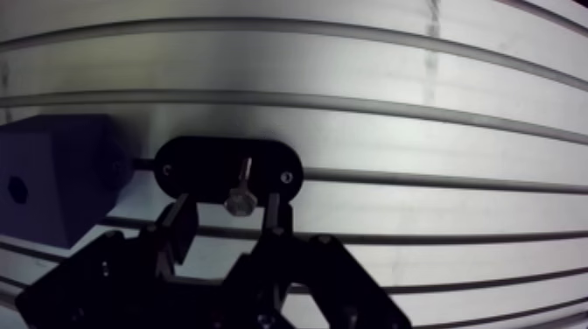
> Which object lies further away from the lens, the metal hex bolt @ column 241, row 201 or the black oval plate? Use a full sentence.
Between the metal hex bolt @ column 241, row 201 and the black oval plate, the greater distance from the camera belongs to the black oval plate.
